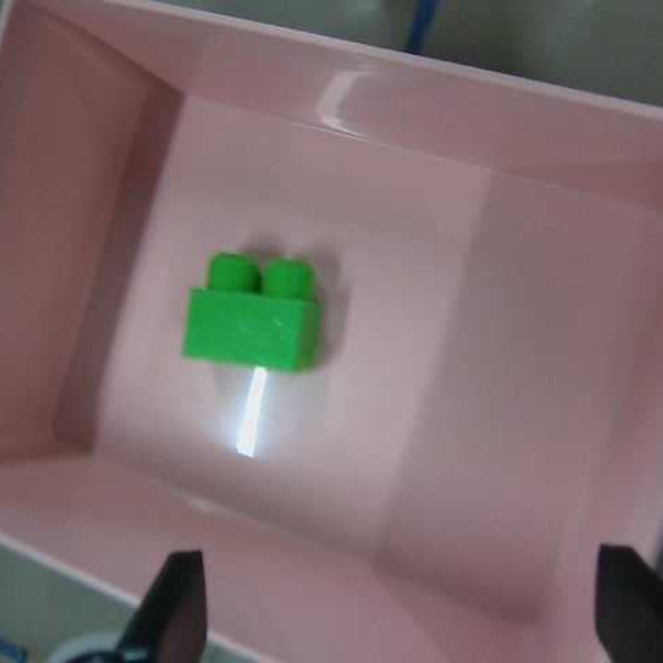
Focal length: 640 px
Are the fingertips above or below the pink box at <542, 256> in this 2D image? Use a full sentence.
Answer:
In the 2D image, the fingertips are below the pink box at <542, 256>.
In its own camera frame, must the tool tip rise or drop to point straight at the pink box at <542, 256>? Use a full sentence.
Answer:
To be aimed dead at the pink box at <542, 256>, I should move in my camera view up.
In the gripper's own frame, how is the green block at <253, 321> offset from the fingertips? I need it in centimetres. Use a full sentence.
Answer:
The hand-frame displacement from the fingertips to the green block at <253, 321> is 6.1 cm left, 4.4 cm up and 17.0 cm forward.
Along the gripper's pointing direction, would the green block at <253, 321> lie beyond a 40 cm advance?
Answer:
no
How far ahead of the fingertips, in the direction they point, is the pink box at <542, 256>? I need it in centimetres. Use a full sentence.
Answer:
The gripper's remaining advance to be level with the pink box at <542, 256> is 17.3 cm.
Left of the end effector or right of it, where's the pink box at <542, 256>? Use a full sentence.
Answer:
Relative to the end effector, the pink box at <542, 256> falls on the right.
